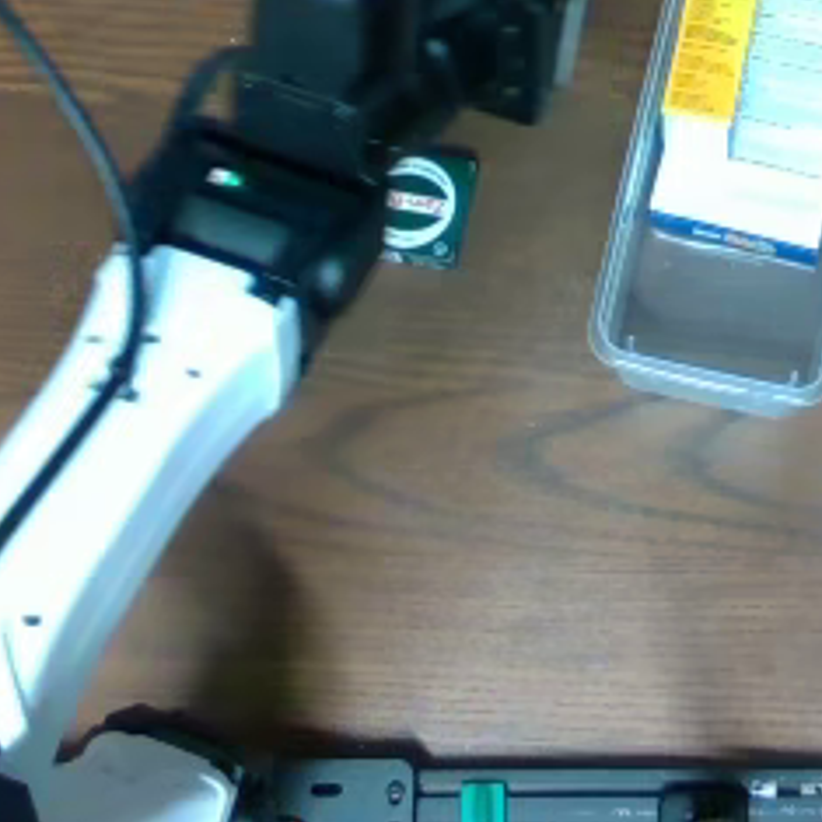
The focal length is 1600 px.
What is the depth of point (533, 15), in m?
0.668
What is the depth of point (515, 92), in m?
0.697
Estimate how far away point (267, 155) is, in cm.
60.0
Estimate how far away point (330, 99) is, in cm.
57.2
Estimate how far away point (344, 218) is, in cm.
56.3
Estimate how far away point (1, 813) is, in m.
0.399
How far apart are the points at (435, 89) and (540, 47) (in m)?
0.055
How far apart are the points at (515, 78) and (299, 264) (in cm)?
17.9
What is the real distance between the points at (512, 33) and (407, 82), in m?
0.064
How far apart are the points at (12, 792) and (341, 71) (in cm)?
25.8
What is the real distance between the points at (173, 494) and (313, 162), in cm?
14.2
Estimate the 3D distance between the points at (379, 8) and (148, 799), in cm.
31.8
